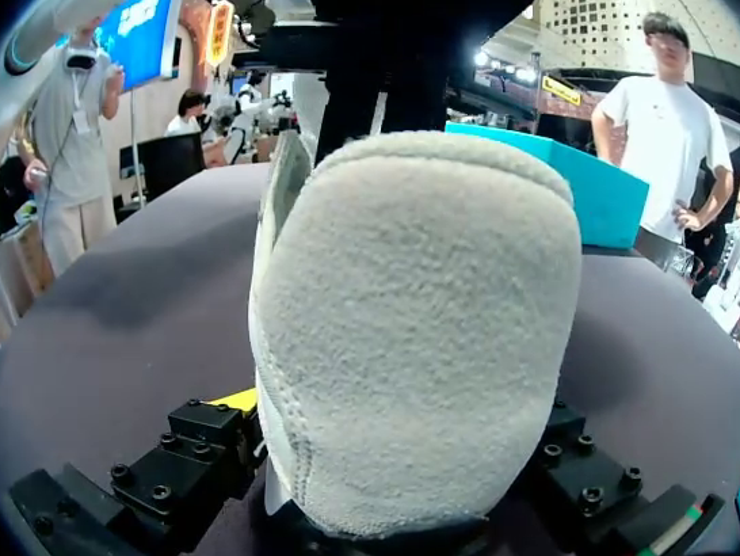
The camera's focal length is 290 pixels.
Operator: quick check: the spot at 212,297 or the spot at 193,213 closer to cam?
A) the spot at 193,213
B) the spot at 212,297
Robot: B)
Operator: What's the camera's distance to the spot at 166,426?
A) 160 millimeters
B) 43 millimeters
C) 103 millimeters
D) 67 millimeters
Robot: C)
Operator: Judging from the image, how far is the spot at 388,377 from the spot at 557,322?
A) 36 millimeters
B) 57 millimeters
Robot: A)
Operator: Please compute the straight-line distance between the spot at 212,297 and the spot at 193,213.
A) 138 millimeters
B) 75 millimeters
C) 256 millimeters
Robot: C)
